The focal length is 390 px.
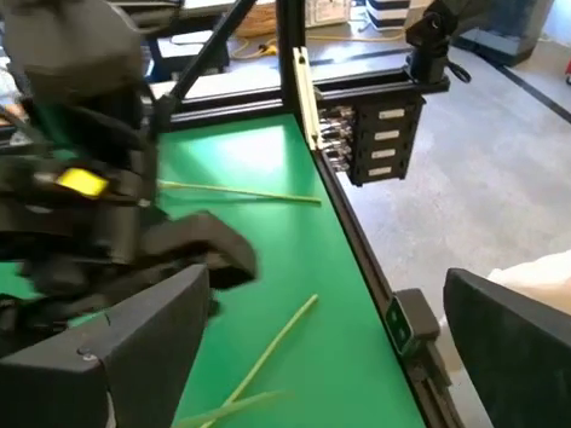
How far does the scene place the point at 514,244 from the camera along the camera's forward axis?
68.50 inches

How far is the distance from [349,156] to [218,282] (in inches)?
25.53

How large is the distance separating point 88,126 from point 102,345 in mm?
170

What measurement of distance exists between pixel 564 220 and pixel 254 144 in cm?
183.1

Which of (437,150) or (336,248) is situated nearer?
(336,248)

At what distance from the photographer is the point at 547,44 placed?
10.910 ft

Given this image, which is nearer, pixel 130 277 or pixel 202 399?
pixel 130 277

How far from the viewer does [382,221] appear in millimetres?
1870

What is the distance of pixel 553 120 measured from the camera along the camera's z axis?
8.154 feet

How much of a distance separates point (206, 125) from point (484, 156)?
2.00m

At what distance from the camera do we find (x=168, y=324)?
8.3 cm

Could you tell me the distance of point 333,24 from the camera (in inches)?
140.24

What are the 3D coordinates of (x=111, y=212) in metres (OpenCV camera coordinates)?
(-0.096, -0.001, 0.217)

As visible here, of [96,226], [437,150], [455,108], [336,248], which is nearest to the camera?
[96,226]

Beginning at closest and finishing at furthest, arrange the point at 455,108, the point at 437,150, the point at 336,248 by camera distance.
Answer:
the point at 336,248 < the point at 437,150 < the point at 455,108

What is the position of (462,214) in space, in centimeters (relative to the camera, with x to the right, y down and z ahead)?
(85.9, 0.3, 188.9)

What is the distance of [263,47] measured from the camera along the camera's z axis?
10.495 feet

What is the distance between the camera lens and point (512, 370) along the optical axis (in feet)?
0.25

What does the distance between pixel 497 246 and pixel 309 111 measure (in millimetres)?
1468

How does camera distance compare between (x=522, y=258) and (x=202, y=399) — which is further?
(x=522, y=258)

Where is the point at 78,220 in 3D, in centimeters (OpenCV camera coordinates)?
(-10.6, 0.3, 20.0)

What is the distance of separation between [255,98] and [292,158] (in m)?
0.18

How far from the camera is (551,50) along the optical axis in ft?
10.65
